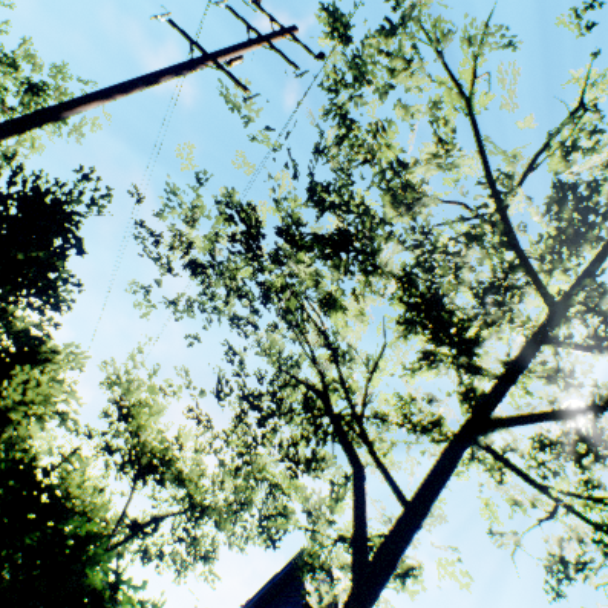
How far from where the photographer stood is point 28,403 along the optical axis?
12.8 metres

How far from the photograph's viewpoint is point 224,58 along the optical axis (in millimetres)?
8639

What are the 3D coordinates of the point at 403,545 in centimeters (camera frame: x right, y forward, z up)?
(165, 905, -405)

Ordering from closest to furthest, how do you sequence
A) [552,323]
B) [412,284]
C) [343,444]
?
[552,323]
[412,284]
[343,444]

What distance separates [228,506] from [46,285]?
3583cm

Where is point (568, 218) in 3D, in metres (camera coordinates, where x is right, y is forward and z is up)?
(4.08, 7.83, 1.38)

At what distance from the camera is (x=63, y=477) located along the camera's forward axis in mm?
46366

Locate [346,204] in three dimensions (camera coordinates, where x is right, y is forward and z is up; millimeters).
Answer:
(773, 9068, 1897)

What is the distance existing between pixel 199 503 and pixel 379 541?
110 ft

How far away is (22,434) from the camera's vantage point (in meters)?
12.1

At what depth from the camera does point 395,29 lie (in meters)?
8.86

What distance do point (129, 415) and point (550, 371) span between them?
43317mm

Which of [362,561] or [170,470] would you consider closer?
[362,561]

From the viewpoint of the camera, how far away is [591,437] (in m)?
8.95

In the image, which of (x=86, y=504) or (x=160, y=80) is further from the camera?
(x=86, y=504)

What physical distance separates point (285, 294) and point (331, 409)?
127 inches

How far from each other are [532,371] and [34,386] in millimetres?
11986

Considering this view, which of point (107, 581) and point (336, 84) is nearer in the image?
point (107, 581)

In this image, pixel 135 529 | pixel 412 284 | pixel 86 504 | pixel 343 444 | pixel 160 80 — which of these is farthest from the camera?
pixel 86 504

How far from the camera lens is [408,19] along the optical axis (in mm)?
8375

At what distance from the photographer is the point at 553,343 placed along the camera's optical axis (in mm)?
9142

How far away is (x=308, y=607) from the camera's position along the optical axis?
53.2ft

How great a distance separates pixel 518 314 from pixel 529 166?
3.39 metres
